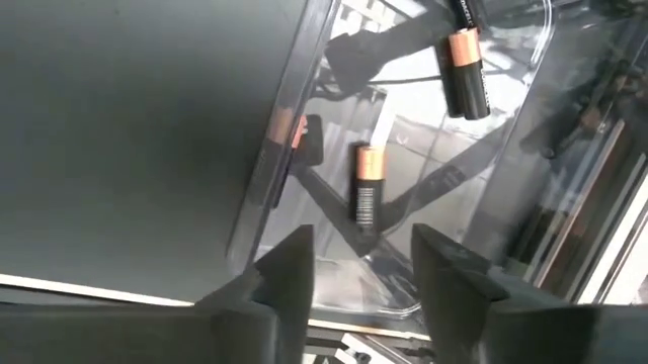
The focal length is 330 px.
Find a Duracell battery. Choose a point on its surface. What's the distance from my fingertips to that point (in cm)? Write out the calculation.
Where the fingertips would meet: pixel (358, 239), depth ≈ 10.9 cm
Duracell battery: pixel (464, 39), depth ≈ 17.8 cm
Ahead = object depth − fingertip depth = 17.8 − 10.9 = 6.9 cm
Right of the fingertips ≈ 6.4 cm
Down from the fingertips ≈ -9.7 cm
Total distance = √(ahead² + right² + down²) = √(6.9² + 6.4² + (-9.7)²) = 13.5 cm
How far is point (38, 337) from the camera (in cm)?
3.6
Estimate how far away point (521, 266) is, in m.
0.243
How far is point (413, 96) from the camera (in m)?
0.186
